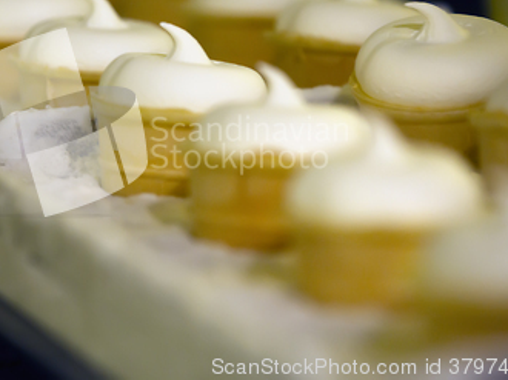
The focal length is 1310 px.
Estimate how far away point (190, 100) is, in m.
0.432
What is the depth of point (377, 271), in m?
0.357
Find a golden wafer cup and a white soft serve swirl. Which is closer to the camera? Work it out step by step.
Golden wafer cup: at (427, 122), depth ~ 43.1 cm
White soft serve swirl: at (388, 186), depth ~ 35.5 cm
Comparison: 35.5 < 43.1
Answer: white soft serve swirl
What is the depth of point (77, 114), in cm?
49.7
